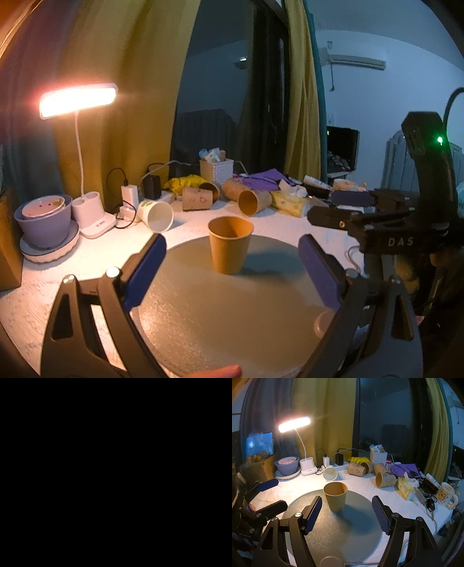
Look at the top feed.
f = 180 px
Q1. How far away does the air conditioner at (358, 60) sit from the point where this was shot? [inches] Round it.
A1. The depth is 54 inches.

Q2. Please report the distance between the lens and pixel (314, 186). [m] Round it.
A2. 0.63 meters, roughly.

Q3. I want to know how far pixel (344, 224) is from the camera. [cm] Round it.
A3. I'd say 12 centimeters.

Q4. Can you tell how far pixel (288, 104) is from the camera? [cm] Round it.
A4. 111 centimeters or so.

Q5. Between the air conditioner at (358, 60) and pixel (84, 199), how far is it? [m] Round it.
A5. Approximately 2.79 meters.

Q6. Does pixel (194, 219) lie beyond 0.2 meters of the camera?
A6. yes

